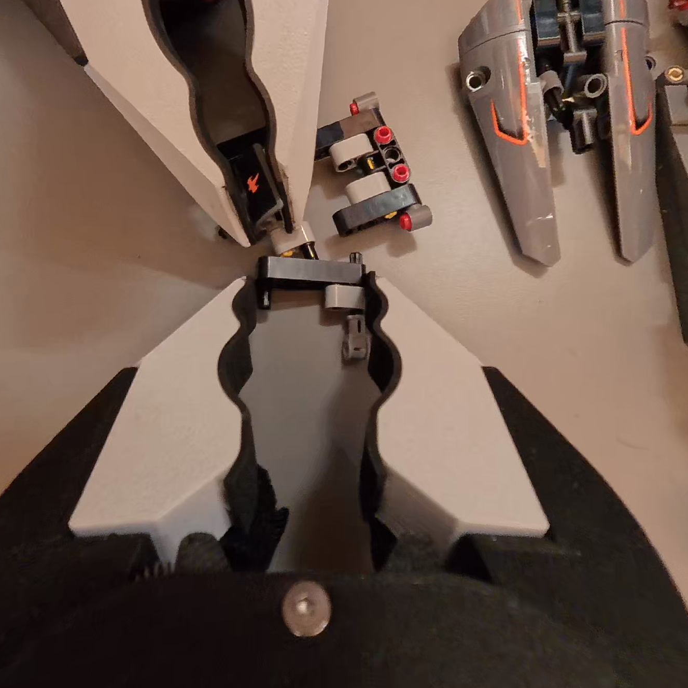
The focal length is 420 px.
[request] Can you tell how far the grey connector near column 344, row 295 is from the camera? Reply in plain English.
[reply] Around 14.5 cm.
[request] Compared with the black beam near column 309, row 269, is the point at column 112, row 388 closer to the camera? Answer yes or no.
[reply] yes
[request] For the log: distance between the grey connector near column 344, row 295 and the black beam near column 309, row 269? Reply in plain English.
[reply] Looks like 1.5 cm.
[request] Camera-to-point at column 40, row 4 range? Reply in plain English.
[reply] Somewhere near 9.0 cm.
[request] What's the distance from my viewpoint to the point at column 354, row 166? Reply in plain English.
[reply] Roughly 16.1 cm from the viewpoint.
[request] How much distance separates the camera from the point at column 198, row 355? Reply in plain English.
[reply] 9.3 cm, roughly.
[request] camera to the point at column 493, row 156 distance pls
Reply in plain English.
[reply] Its depth is about 15.7 cm.
